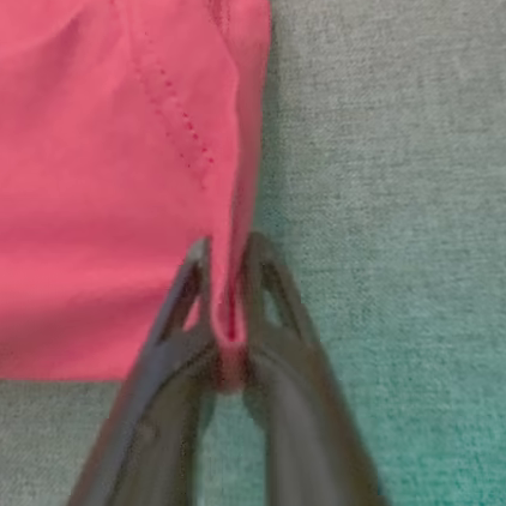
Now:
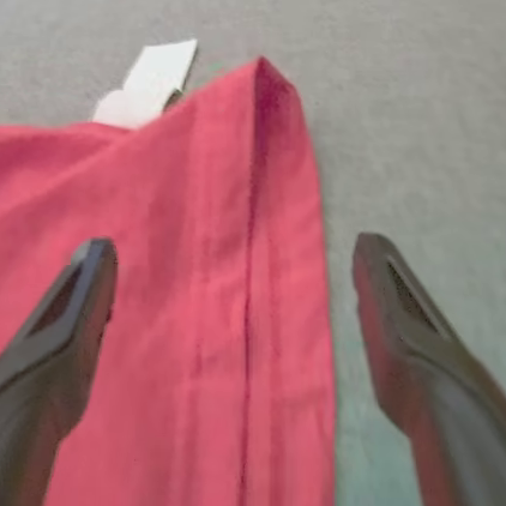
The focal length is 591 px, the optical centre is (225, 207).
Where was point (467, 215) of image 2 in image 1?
out of view
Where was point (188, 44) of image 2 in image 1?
out of view
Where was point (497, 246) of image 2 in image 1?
out of view
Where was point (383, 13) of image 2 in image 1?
out of view
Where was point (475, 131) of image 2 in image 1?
out of view
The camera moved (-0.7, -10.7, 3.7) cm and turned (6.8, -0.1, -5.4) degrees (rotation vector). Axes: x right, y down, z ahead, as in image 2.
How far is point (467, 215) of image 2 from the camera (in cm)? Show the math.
Match in image 1: out of view, so can't triangulate
Depth by eye ≈ 17.3 cm
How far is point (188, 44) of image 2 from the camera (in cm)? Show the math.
Match in image 1: out of view, so can't triangulate
Depth by eye ≈ 25.1 cm
